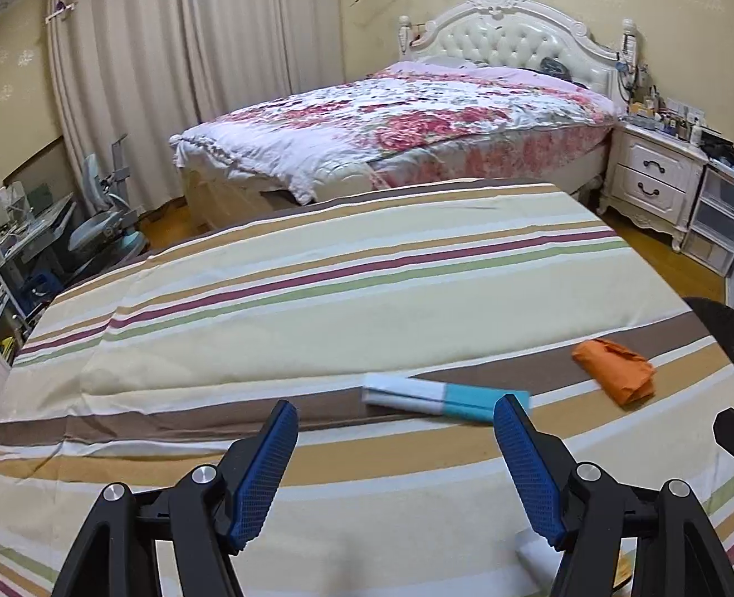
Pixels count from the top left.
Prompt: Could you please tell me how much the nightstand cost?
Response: Sorry, the photo can't show that.

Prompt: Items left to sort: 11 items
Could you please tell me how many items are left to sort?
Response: There are 11 items left to sort.

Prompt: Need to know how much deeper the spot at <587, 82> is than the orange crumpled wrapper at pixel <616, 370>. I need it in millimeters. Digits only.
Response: 1255

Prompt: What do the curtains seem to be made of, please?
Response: Fabric, it seems.

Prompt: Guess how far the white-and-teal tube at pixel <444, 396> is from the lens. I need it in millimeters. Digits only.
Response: 176

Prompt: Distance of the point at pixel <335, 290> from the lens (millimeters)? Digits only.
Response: 272

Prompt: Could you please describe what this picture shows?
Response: Black and blue gripper fingers are over a striped cloth-covered surface with a few small items on it, in a bedroom with a bed, curtains and a nightstand behind.

